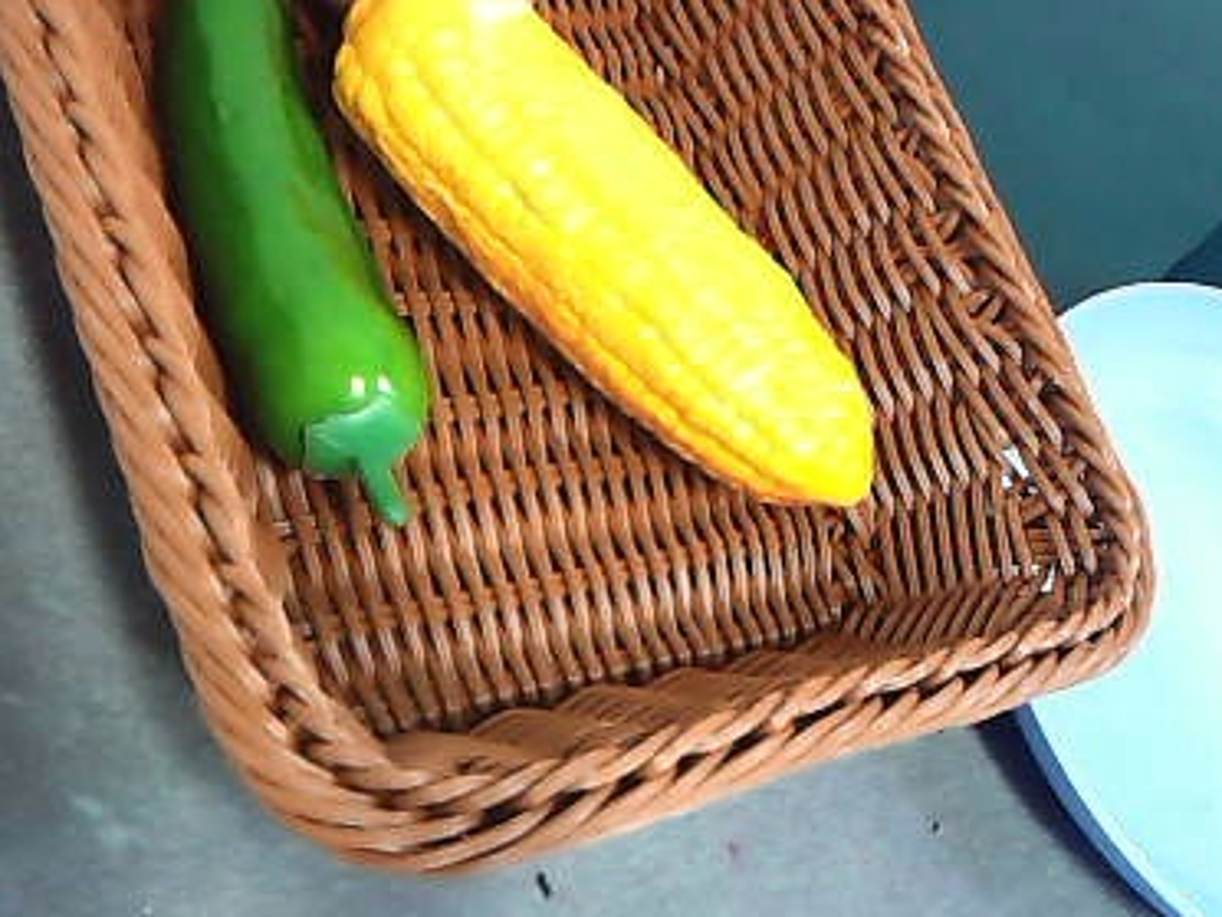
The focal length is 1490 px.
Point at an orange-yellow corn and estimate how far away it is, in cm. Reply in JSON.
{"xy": [523, 152], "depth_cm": 29.7}
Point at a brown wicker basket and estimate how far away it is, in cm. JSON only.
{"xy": [596, 642], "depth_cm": 31.7}
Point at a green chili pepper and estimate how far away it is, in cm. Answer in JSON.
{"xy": [333, 389], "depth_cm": 26.7}
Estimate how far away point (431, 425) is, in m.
0.316
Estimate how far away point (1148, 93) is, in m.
0.496
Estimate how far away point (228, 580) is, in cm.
22.6
